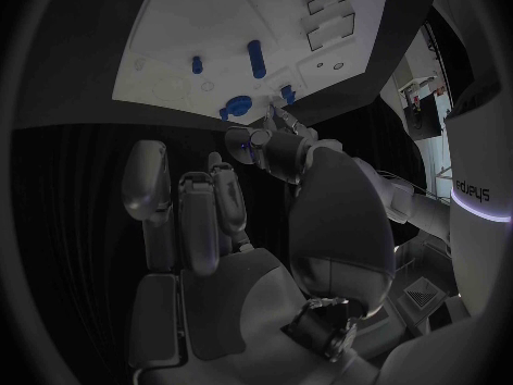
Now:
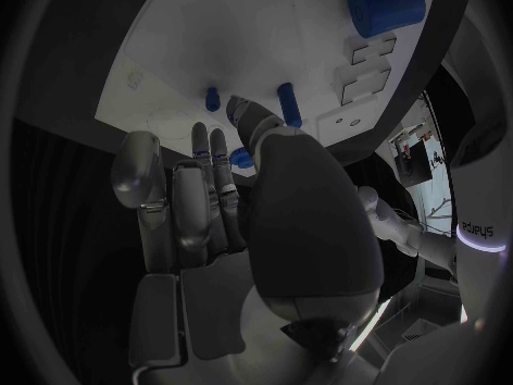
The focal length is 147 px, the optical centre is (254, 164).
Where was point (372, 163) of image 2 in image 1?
[380, 111]
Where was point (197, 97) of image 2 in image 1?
[186, 65]
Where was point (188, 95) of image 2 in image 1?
[179, 65]
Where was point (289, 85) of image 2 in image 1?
[256, 42]
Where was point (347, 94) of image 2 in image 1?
[314, 40]
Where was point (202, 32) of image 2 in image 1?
[180, 24]
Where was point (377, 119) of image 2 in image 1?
[366, 62]
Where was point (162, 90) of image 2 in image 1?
[160, 66]
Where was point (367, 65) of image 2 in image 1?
[327, 13]
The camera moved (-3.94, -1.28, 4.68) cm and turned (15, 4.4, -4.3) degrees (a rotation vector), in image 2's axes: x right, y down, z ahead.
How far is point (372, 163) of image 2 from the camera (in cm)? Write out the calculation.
Same point in image 1: (380, 111)
Lens distortion: too large to triangulate
Estimated depth ≈ 137.2 cm
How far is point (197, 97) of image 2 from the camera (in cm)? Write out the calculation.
Same point in image 1: (186, 65)
Lens distortion: too large to triangulate
Estimated depth ≈ 13.0 cm
